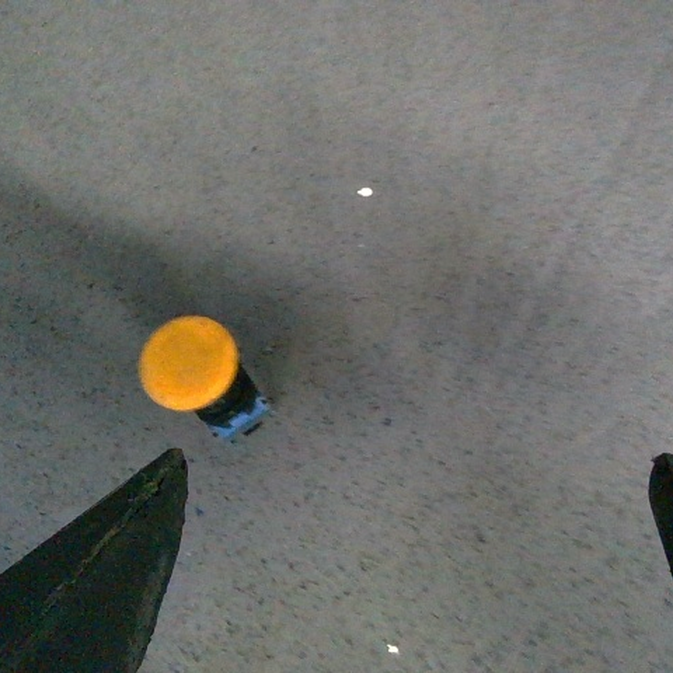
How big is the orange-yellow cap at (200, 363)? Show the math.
Actual size ≈ 3.8 cm
Opposite edges: (139, 363), (237, 363)
Size in the image = 237 − 139 = 98 px
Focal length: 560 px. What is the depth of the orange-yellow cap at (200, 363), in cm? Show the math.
Distance from the camera = focal length × actual size ÷ size in the image = 560 × 3.8 ÷ 98 = 21.7 cm
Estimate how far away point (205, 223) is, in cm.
31.8
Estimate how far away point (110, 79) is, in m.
0.358
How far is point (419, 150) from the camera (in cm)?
33.0
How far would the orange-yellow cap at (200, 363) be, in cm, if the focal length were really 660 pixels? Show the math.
Distance from the camera = focal length × actual size ÷ size in the image = 660 × 3.8 ÷ 98 = 25.6 cm
